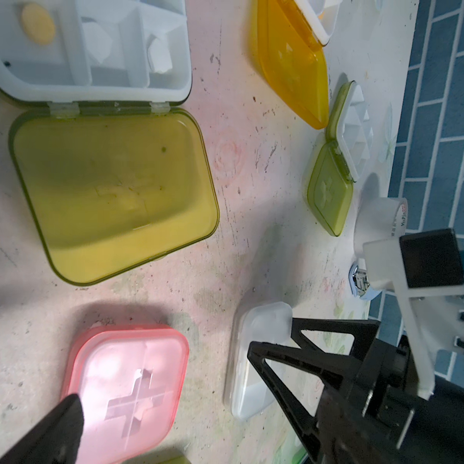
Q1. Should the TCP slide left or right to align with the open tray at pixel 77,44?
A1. left

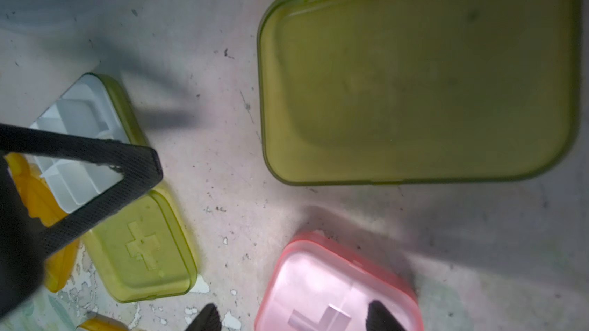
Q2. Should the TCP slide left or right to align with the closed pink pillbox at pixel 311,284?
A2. right

